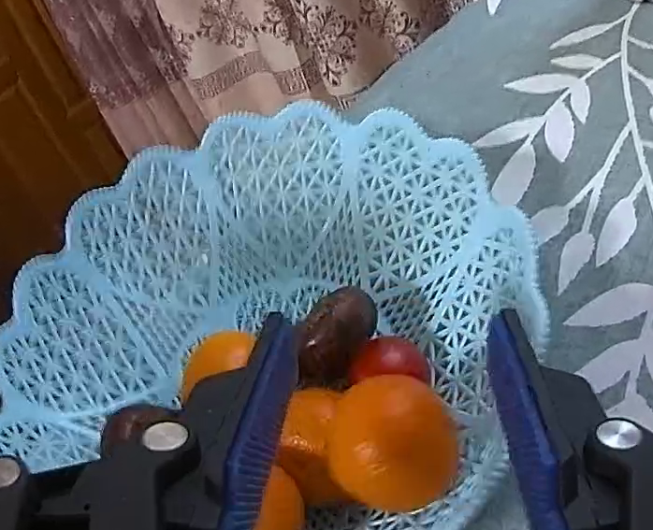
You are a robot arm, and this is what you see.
What's the extra depth of point 48,133 beyond point 221,206?
A: 131.8cm B: 195.8cm
A
What's the extra depth of point 10,204 beyond point 348,369?
A: 139.3cm B: 279.2cm
A
How far into the scene is point 545,109, counting from the camera?
A: 13.0cm B: 27.3cm
B
Let me know the depth of point 537,128.
A: 26.7cm B: 38.5cm C: 55.6cm
A
Range to point 419,482?
A: 23.0cm B: 14.3cm
B
How far is point 10,204 from point 348,369?
A: 172.0cm B: 82.5cm
A
